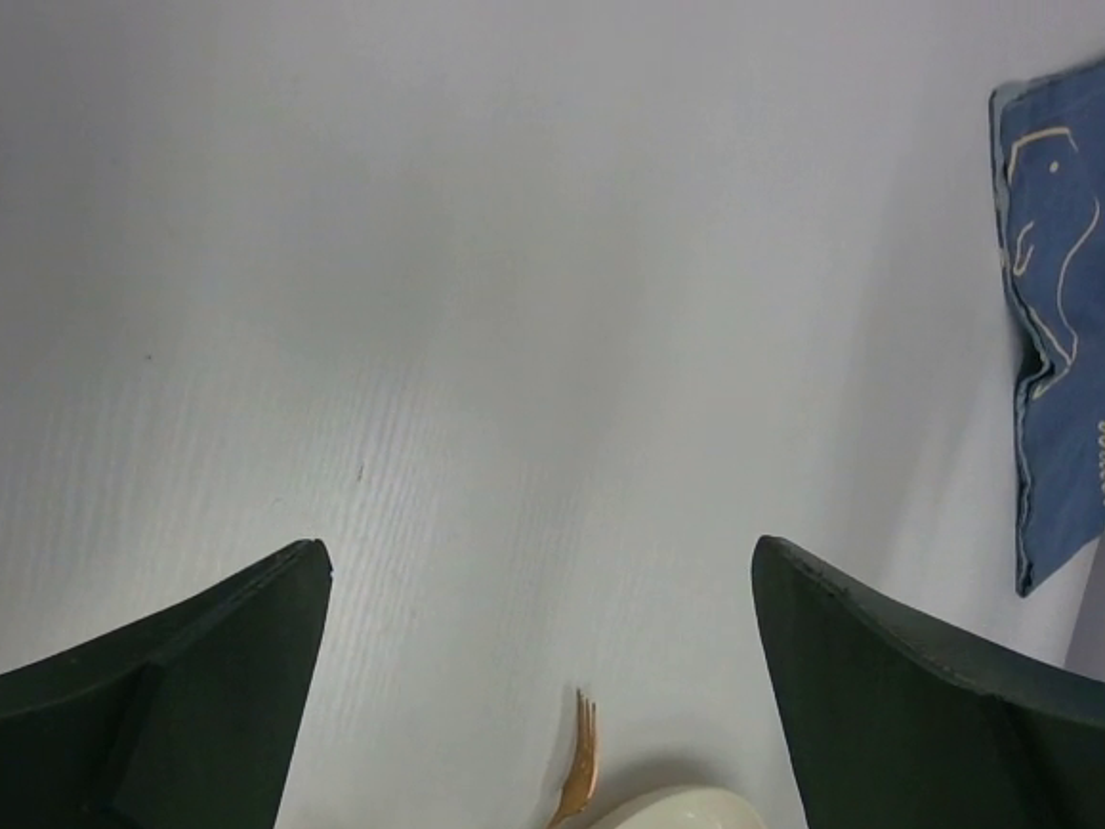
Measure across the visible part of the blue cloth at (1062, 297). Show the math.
True size ≈ 40.4 cm
Edge pixels: (1062, 75), (1062, 564)
Size in the image = 564 - 75 = 489 px
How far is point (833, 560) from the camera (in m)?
0.47
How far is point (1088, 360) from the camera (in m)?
0.61
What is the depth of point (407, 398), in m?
0.29
